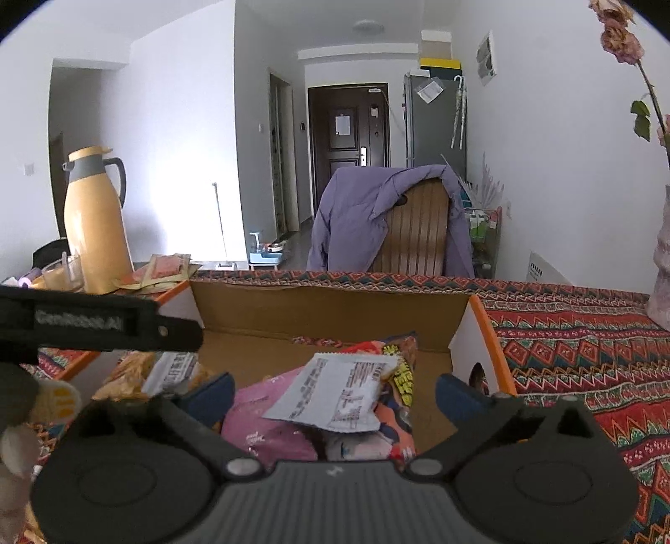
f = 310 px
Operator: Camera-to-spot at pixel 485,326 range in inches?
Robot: 9.2
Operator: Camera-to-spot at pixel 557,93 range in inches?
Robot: 30.2
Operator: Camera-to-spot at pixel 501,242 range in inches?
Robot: 65.5
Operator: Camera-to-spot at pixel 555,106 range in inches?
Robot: 31.9
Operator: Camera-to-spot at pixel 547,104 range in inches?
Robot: 34.1
